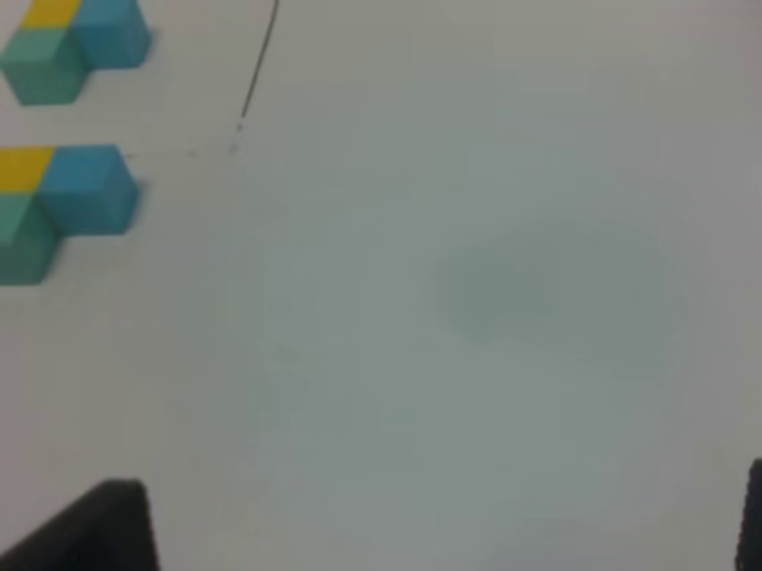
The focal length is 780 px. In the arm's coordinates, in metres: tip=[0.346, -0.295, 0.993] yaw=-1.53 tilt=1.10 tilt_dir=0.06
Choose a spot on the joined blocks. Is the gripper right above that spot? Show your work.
Joined blocks: at (63, 207)
Spot straight below the gripper: below the picture
Gap right in the picture ≈ -0.184 m
Gap up in the picture ≈ 0.258 m
Picture right, in the arm's axes = (cos(yaw), sin(yaw)) = (cos(-1.53), sin(-1.53)) = (0.041, -0.999)
Picture up, in the arm's axes = (-sin(yaw), cos(yaw)) = (0.999, 0.041)
Move = gap right × picture right + gap up × picture up = -0.184 × (0.041, -0.999) + 0.258 × (0.999, 0.041) = (0.250, 0.194) m
Goal = tip + move = (0.346, -0.295) + (0.250, 0.194) = (0.596, -0.101) m
Length of the move = √(0.250² + 0.194²) = 0.316 m
Lined up (within 0.02 m)? 0.316 ≥ 0.02, so no
